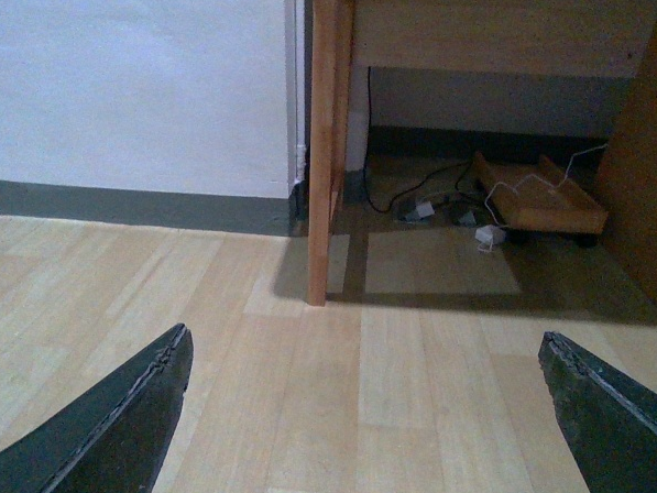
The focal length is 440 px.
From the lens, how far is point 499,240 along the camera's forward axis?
115.1 centimetres

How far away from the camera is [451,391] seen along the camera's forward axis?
73.0cm

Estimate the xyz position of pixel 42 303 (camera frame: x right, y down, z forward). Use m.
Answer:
(-0.590, 0.117, 0.894)

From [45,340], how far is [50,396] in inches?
6.45

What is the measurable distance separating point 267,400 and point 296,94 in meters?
0.68

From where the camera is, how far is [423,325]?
2.875 feet

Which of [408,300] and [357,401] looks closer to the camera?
[357,401]

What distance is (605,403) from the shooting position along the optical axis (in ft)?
0.26

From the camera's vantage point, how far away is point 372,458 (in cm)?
61.9

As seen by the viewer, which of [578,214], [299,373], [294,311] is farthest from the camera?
[578,214]

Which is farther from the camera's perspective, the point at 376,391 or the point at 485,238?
the point at 485,238

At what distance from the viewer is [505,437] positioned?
2.144ft

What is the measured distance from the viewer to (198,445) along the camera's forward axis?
0.63m

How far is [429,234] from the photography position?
3.901 ft

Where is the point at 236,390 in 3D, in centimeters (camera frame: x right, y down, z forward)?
(-15.2, 23.7, 71.9)

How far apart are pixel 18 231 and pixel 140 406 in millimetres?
1305

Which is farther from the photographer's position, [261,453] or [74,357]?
[74,357]

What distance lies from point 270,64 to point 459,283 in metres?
0.65

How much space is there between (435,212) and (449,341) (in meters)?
0.55

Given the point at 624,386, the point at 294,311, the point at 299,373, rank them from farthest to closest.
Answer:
1. the point at 294,311
2. the point at 299,373
3. the point at 624,386

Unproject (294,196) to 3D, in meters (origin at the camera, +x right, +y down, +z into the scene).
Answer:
(-0.089, -0.130, 1.149)

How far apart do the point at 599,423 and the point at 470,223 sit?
3.983ft

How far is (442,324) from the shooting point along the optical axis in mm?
879
